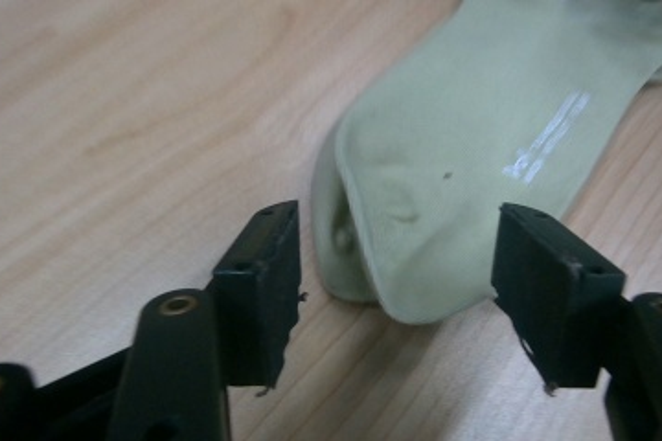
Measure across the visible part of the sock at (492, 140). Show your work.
Physical size ≈ 8.3 cm
Opposite edges: (399, 61), (568, 205)
Size in pixels = √((568 − 399)² + (205 − 61)²) = 222 px
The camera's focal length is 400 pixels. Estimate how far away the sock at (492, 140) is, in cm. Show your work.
Distance = focal length × physical size / size in pixels = 400 × 8.3 / 222 = 15.0 cm
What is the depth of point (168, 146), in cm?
14.2
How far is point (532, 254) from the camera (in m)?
0.08
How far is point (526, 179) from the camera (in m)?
0.14
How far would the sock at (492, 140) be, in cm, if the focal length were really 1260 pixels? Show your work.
Distance = focal length × physical size / size in pixels = 1260 × 8.3 / 222 = 47.1 cm
